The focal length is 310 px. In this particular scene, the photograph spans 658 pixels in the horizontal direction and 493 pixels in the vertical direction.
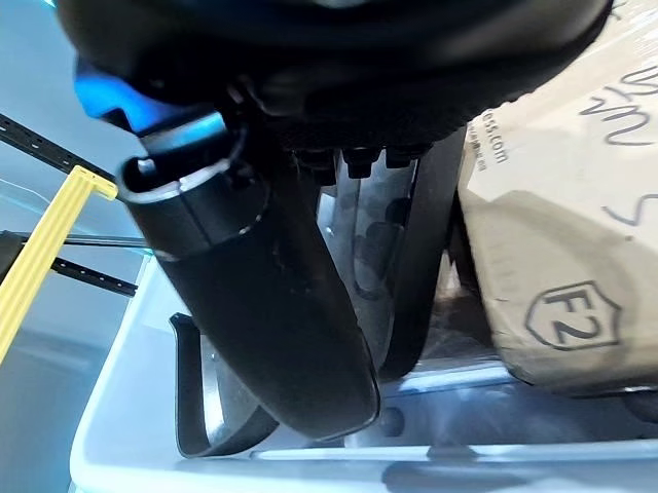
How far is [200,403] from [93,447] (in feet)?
0.34

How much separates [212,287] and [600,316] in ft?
0.43

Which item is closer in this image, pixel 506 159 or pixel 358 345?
pixel 358 345

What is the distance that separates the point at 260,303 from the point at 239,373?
21 millimetres

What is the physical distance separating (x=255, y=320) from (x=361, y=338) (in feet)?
0.09

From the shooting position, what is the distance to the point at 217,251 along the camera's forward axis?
5.2 cm

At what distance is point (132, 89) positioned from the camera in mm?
45

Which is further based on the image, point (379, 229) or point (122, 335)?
point (122, 335)

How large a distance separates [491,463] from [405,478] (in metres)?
0.04

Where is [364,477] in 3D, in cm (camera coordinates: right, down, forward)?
(1.6, 9.7, 13.7)

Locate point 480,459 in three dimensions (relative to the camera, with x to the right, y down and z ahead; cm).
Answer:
(5.6, 7.4, 11.3)

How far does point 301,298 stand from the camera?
0.198 ft

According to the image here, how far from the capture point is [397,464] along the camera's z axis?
13.2 centimetres

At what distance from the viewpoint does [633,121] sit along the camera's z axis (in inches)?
5.16

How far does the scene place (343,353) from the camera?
7.1 centimetres

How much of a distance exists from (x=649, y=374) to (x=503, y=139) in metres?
0.12

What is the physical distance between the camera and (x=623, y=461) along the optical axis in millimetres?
90

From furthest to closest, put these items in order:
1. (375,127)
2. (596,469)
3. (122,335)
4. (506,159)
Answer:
1. (122,335)
2. (506,159)
3. (596,469)
4. (375,127)

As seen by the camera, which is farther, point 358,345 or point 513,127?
point 513,127

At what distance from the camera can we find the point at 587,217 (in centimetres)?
12.6

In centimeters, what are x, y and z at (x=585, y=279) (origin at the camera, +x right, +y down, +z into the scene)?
(9.8, 0.9, 11.8)

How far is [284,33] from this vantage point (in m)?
0.04

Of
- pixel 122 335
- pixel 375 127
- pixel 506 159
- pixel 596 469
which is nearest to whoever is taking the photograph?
pixel 375 127
